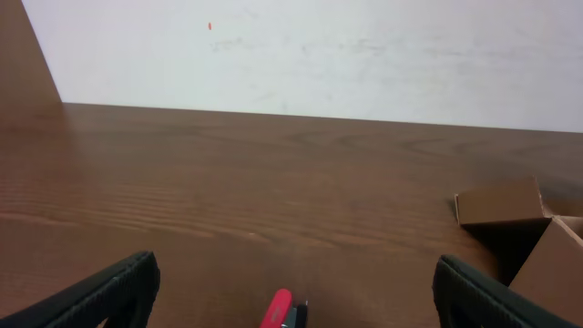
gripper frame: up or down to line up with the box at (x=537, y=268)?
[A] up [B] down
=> [B] down
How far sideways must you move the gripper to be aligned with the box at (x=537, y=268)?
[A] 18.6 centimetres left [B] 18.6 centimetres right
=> [B] 18.6 centimetres right
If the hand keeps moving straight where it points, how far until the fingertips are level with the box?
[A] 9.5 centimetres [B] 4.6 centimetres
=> [A] 9.5 centimetres
